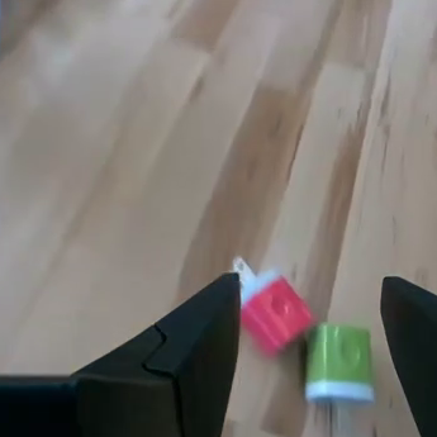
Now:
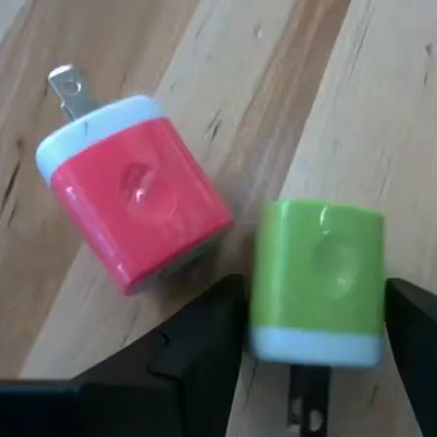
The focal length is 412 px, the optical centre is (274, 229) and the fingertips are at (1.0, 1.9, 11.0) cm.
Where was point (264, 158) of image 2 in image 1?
[321, 281]
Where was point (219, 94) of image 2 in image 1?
[294, 255]
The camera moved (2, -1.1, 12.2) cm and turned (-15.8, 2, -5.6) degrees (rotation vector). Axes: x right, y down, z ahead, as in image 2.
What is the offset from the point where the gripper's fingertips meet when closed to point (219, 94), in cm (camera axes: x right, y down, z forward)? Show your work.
Match in image 1: (294, 255)
Lens distortion: small
Without the rotation = (294, 255) rotated by (15.8, -2, 5.6) degrees = (283, 141)
Disparity in x = 283 − 219 = 64 px
Pixels from centre = 283 − 274 = 9 px
Depth = (focal length × move right − pixels from centre × move ahead) / disparity = (412 × 2 − 9 × 12.2) / 64 = (824 − 109.8) / 64 = 714.2 / 64 = 11.2 cm
Right of the camera = (x − centre x) × depth / focal length = (219 − 274) × 11.2 / 412 = -1.5 cm
Down from the camera = (y − centre y) × depth / focal length = (94 − 229) × 11.2 / 412 = -3.7 cm
Offset = (right, down, depth) − fingertips = (-1.5, -3.7, 11.2) − (1.0, 1.9, 11.0) = (-2.5, -5.6, 0.2) cm
Between the fingers? no
